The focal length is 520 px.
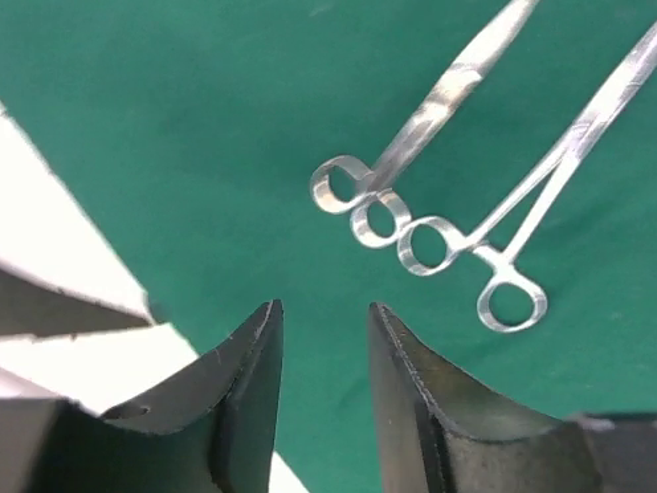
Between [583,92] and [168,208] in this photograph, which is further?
[168,208]

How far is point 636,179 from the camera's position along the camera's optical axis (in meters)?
0.21

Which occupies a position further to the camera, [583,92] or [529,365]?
[529,365]

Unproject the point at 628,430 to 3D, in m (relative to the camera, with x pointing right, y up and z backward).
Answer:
(0.019, -0.012, -0.033)

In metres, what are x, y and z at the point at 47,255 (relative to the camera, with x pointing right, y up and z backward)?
(-0.236, -0.007, -0.434)

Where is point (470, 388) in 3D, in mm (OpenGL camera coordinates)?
(23, -23, -85)

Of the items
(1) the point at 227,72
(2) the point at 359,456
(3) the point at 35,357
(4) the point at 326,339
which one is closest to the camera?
(1) the point at 227,72

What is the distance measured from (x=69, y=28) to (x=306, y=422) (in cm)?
29.6

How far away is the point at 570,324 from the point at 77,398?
18.45 inches

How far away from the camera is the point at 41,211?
41.3cm

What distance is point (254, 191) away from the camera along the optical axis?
11.83 inches

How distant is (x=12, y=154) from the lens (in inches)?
15.79

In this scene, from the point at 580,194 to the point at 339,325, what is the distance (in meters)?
0.15

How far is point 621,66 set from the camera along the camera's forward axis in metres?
0.20

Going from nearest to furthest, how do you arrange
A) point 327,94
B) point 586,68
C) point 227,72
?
point 586,68
point 327,94
point 227,72

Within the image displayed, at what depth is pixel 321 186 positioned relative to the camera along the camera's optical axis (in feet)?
0.91

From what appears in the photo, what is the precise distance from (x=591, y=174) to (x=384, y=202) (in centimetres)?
9.5

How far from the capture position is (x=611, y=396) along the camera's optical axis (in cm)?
24.8

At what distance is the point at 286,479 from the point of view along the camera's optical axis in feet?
1.32

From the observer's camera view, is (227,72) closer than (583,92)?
No

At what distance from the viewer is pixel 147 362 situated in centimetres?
42.8

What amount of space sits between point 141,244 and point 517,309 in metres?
0.25

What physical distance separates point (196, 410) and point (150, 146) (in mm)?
281
